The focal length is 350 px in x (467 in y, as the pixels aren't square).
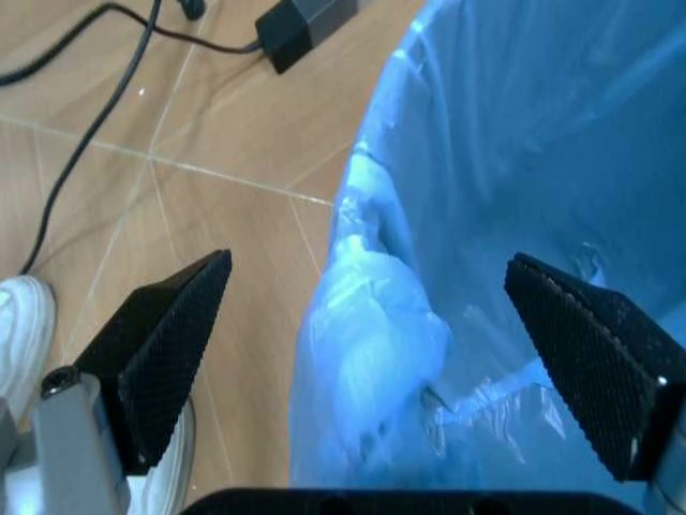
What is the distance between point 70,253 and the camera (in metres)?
0.414

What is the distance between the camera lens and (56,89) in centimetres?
50.3

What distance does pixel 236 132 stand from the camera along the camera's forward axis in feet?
1.392

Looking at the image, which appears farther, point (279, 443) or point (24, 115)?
point (24, 115)

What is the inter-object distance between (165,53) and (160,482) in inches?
16.46

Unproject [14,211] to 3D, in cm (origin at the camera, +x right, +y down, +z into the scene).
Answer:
(-42.8, -4.2, 44.4)

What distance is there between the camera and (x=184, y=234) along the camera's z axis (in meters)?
0.395

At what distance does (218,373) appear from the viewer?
1.129 ft

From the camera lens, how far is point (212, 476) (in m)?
0.318

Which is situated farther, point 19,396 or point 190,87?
point 190,87

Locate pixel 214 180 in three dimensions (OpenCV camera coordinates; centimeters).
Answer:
(-15.3, -6.7, 40.9)

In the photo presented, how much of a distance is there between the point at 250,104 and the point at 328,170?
13.0 centimetres

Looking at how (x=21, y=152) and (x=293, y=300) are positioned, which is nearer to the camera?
(x=293, y=300)

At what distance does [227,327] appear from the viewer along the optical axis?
355 mm

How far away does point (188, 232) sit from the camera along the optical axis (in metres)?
0.395

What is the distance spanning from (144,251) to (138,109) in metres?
0.164

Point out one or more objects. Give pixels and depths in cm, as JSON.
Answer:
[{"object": "white shoe", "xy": [21, 322], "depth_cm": 35.6}]

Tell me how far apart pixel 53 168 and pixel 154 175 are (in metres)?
0.158
